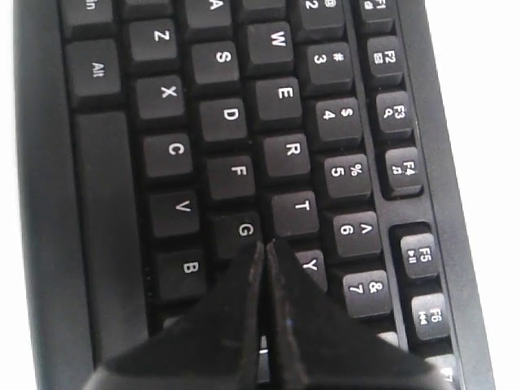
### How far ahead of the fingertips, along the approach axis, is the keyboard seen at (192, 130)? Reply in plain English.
The along-axis distance from the fingertips to the keyboard works out to 1.1 inches.

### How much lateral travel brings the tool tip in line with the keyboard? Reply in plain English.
The left-right offset of the keyboard with respect to the end effector is 0.9 inches to the left.

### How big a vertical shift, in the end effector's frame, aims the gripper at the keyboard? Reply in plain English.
Looking through the wrist camera, the vertical separation between the gripper's forward line and the keyboard is 1.7 inches up.

